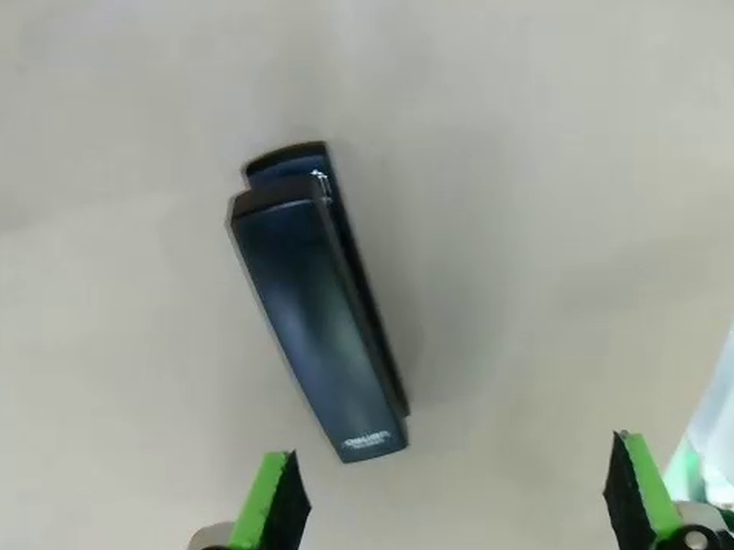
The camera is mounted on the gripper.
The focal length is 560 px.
Length of the straight line joining pixel (548, 407) and the stapler at (319, 315)?
~5.1 in
Length of the straight line joining pixel (438, 379) and pixel (440, 352)?
~0.5 in
Length of the straight line joining pixel (401, 70) and pixel (56, 96)?
~5.5 in
Length of the straight line joining pixel (136, 284) and pixel (301, 56)?
~4.5 in
Could you check which is nearer to the camera, the stapler at (319, 315) or pixel (548, 407)?
the stapler at (319, 315)
How far does pixel (440, 352) lie from the point of view of this shot?
~9.2 in
I need to know: is pixel (56, 96) over 15 in from the camera? Answer yes or no.
no
Give me the range from the camera to pixel (301, 56).
~7.7 in
